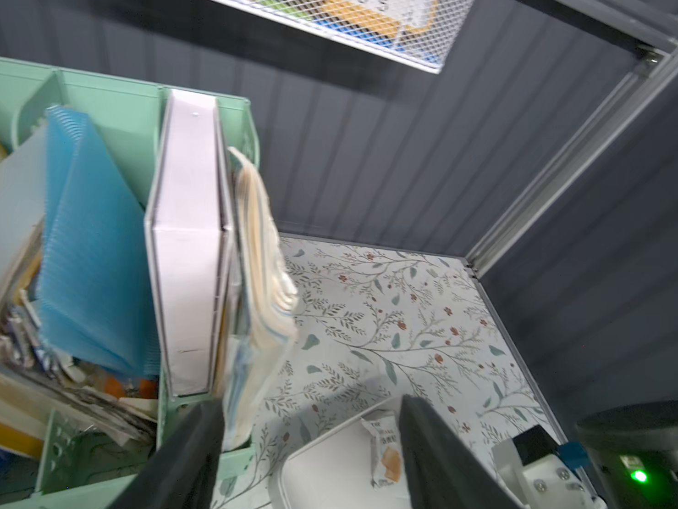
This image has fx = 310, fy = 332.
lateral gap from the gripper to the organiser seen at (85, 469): 22 cm left
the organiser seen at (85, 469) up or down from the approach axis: down
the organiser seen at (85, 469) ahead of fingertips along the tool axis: 11 cm
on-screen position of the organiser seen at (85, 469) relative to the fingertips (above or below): below
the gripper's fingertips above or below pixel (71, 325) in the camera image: below
